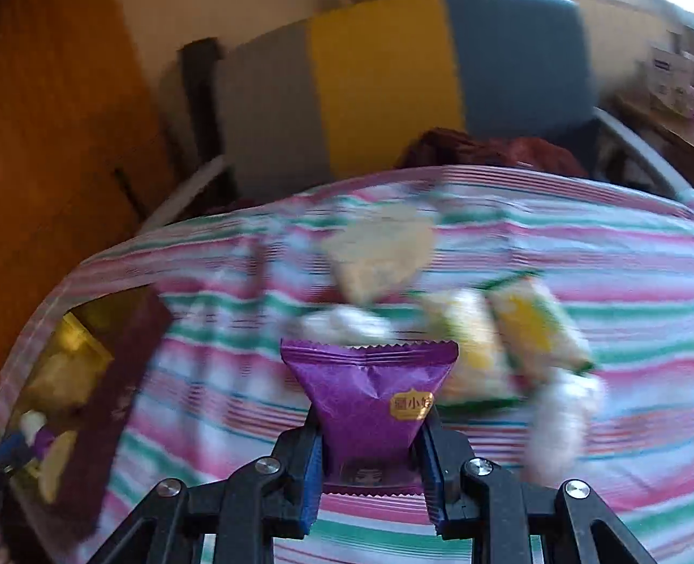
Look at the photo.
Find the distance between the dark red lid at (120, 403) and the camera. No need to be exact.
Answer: The depth is 250 millimetres.
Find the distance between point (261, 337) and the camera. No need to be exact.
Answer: The depth is 280 millimetres.
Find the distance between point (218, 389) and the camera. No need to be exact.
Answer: The depth is 255 millimetres.
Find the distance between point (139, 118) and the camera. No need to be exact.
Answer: The depth is 1123 millimetres.
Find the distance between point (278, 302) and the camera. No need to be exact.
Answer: The depth is 310 millimetres.
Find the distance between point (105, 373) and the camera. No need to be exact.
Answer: The depth is 239 millimetres.
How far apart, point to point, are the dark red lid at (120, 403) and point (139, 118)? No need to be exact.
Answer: Around 1410 millimetres.
